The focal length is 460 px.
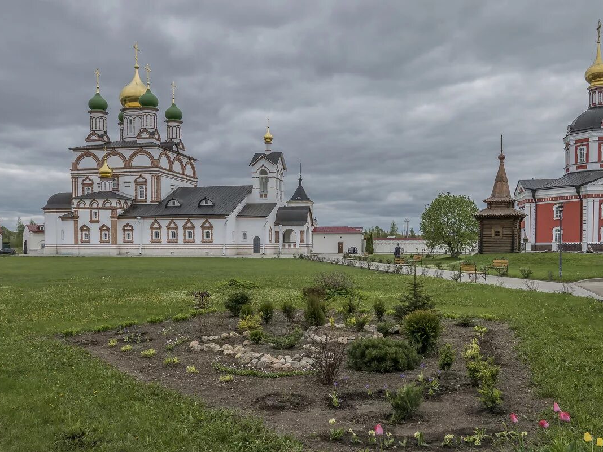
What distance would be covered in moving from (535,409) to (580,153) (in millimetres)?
45513

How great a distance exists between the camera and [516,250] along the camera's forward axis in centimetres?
3319

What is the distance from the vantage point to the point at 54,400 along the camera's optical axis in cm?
506

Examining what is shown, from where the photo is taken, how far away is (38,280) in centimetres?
1862

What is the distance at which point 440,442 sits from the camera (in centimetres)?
409

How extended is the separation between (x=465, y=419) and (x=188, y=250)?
143ft

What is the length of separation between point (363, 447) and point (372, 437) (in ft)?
0.45

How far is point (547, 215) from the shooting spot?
41291mm

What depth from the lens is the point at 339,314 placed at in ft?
35.4

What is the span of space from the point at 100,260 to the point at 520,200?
3856 centimetres

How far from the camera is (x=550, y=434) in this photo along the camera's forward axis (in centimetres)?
395

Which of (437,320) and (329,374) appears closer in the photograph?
(329,374)

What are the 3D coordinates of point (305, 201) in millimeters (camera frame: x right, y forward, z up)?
(544, 58654, 3166)

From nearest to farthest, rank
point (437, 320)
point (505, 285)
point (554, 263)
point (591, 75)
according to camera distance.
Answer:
point (437, 320) < point (505, 285) < point (554, 263) < point (591, 75)

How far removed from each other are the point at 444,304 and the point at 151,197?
140 feet

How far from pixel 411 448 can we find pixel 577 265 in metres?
25.6

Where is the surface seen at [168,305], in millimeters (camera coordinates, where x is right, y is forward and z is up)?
(-3429, 11879, -2055)

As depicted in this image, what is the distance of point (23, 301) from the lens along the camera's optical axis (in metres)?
12.6

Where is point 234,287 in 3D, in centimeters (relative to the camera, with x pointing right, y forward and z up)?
(-220, 1510, -202)

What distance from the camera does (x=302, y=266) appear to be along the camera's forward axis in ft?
92.8

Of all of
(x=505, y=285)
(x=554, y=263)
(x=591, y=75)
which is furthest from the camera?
(x=591, y=75)

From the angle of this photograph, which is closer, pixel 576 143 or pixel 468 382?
pixel 468 382

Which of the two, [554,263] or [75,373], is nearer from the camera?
[75,373]
